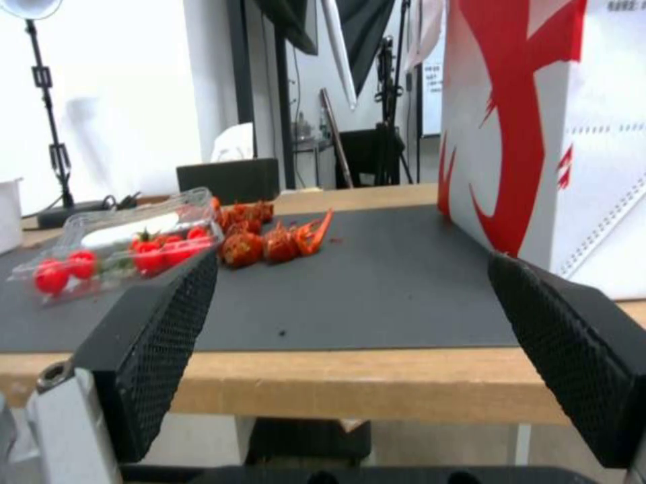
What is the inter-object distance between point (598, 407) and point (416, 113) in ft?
8.42

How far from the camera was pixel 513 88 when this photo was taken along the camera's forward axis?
26.5cm

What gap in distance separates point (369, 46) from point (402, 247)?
108.4 cm

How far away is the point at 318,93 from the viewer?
8.979ft

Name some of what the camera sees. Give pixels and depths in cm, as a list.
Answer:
- takeout bag (538,121): 24.0 cm
- crayfish shells (270,243): 37.5 cm

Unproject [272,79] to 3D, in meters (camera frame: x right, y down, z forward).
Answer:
(-0.208, -0.496, 1.308)

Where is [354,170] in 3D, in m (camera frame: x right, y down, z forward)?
(0.256, -0.469, 2.788)

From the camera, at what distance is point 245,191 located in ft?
2.56

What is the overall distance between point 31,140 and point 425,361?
3.924ft

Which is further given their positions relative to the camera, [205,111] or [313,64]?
[313,64]

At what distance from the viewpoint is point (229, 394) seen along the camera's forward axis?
8.40 inches

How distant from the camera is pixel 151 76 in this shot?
2.795 ft

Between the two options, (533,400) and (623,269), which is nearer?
(533,400)

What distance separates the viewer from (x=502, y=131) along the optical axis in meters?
0.28

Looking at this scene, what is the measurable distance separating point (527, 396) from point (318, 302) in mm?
163

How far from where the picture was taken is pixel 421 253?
370 millimetres

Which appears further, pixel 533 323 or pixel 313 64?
pixel 313 64

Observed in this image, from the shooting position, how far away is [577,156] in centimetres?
22.1
